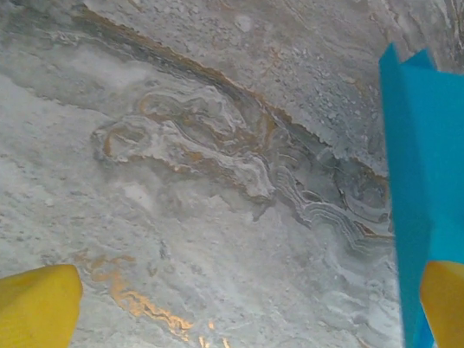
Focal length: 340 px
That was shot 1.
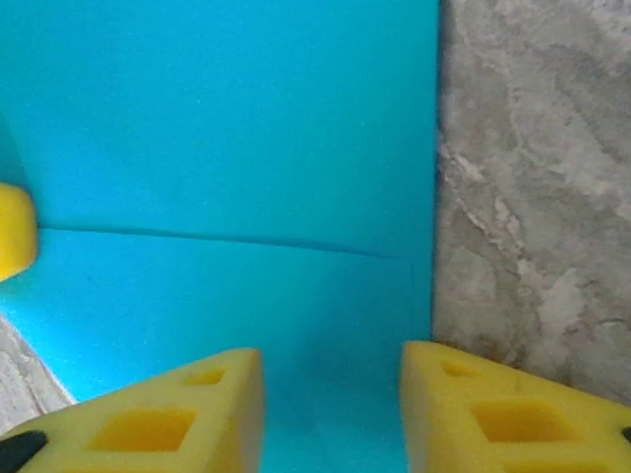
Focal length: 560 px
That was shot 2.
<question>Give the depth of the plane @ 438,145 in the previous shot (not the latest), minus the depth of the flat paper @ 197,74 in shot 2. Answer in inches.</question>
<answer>3.2 inches</answer>
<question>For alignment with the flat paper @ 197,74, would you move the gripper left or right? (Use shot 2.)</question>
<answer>left</answer>
